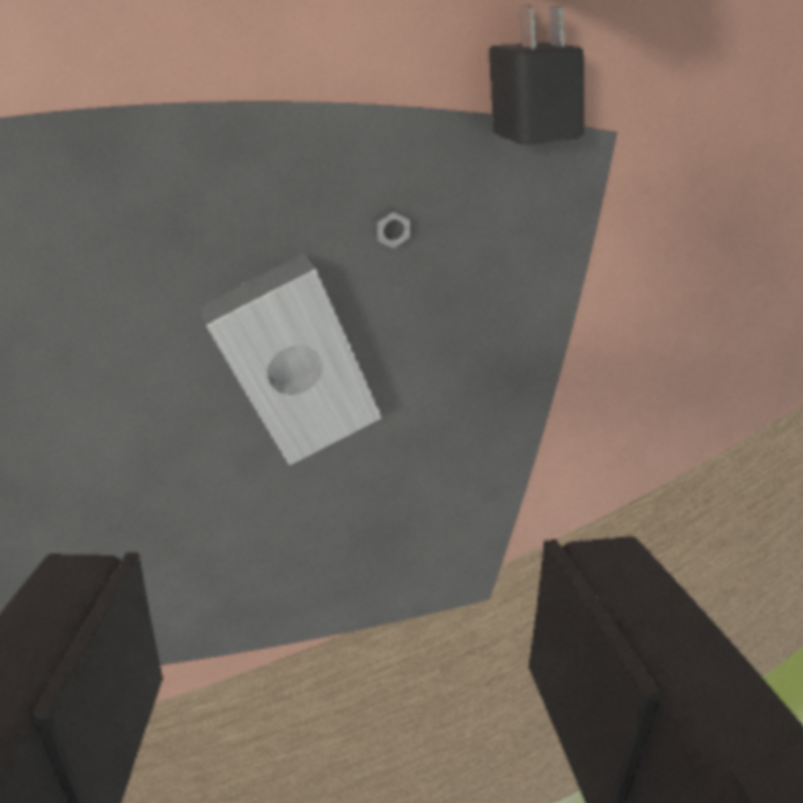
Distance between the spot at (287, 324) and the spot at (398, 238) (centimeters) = 5
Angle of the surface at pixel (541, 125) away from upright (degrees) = 88
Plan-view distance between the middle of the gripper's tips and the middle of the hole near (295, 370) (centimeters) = 6
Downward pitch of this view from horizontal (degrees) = 50
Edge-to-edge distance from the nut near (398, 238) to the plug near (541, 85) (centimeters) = 5
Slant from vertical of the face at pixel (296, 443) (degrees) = 90
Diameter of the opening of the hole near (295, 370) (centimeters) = 2
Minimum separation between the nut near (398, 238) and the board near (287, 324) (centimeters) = 3
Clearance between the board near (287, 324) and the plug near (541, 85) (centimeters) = 9
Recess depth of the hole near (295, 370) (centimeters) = 1
